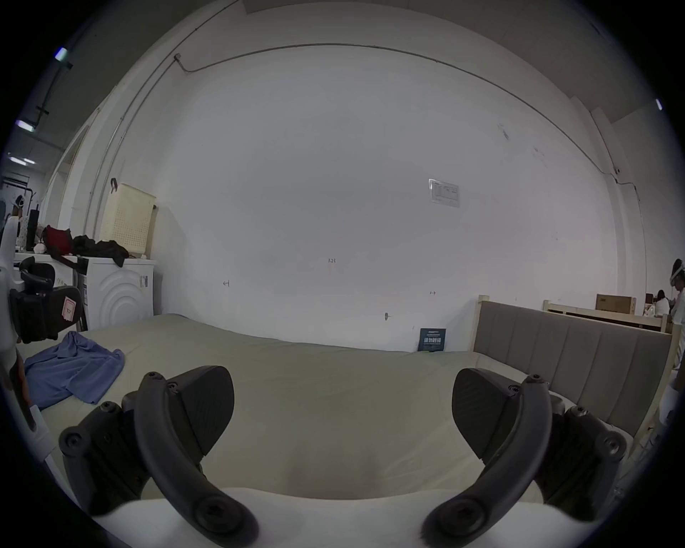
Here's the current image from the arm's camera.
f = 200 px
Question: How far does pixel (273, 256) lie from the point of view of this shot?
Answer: 111.7 centimeters

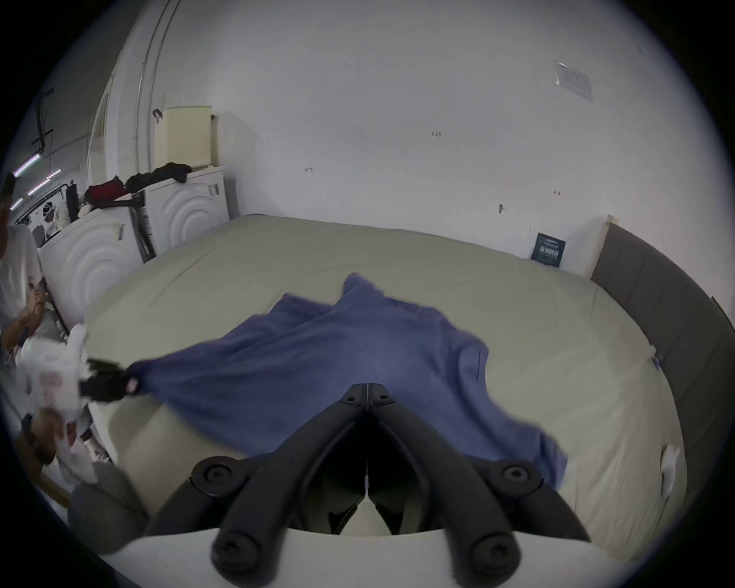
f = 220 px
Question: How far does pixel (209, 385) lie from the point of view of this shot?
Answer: 26.1 centimeters

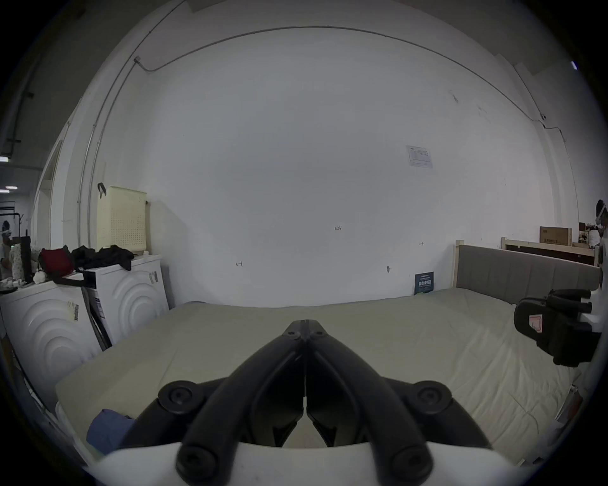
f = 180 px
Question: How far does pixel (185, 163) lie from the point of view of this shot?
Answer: 107.6 centimeters

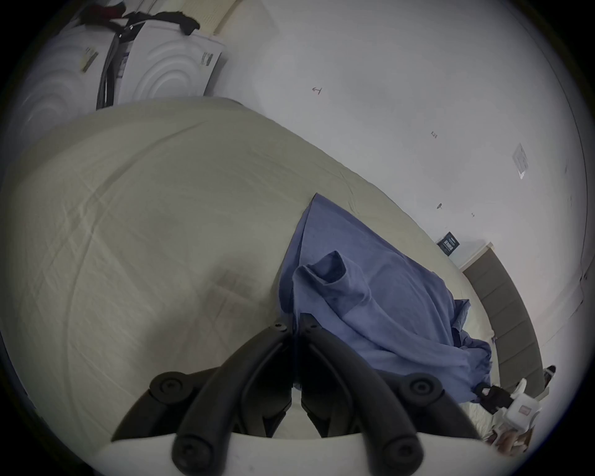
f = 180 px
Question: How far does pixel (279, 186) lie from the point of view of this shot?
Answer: 31.4 centimeters

